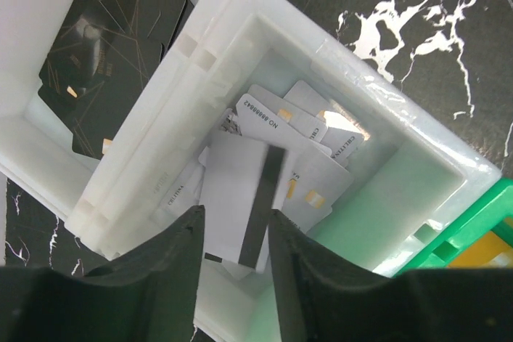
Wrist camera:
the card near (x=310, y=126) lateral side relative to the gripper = right
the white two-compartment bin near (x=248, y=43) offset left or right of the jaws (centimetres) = 0.6 right
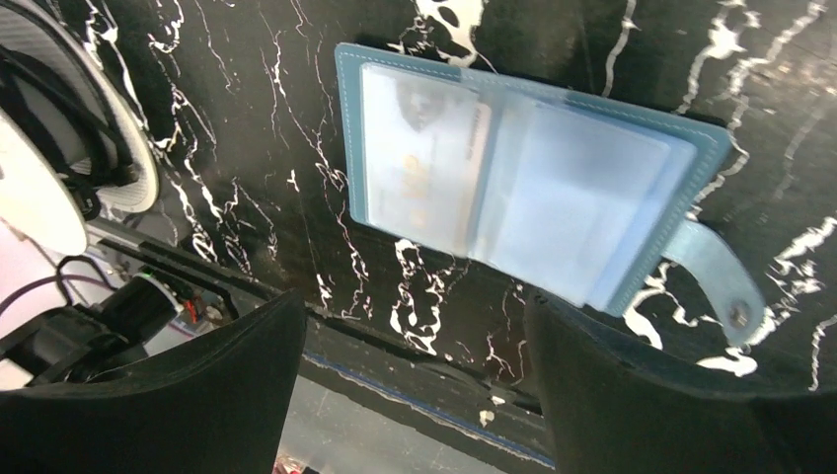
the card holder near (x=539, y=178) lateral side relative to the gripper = right
